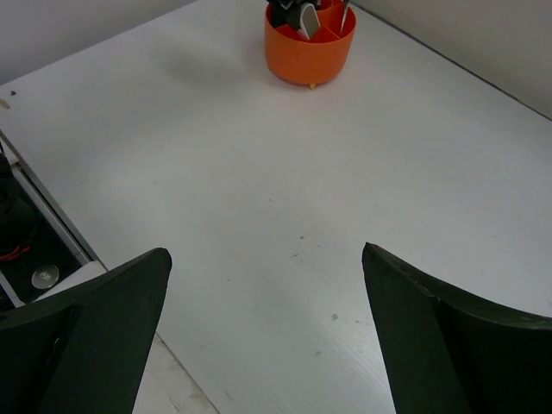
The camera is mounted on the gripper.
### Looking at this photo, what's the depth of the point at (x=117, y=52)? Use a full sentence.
The point at (x=117, y=52) appears at a camera distance of 0.61 m.

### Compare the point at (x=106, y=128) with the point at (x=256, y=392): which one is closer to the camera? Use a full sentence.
When the point at (x=106, y=128) and the point at (x=256, y=392) are compared by distance to the camera, the closer is the point at (x=256, y=392).

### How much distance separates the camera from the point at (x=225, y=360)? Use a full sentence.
The point at (x=225, y=360) sits 0.37 m from the camera.

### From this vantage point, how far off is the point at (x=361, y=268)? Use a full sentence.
The point at (x=361, y=268) has a depth from the camera of 0.43 m.

